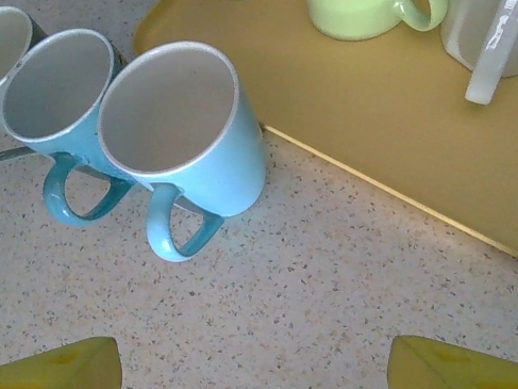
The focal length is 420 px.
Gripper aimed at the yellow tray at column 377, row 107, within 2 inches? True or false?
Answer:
False.
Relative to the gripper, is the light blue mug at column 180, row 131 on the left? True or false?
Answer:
True.
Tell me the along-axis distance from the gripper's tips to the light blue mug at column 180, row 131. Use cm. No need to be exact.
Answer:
21
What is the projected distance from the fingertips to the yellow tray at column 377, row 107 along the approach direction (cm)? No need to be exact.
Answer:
23
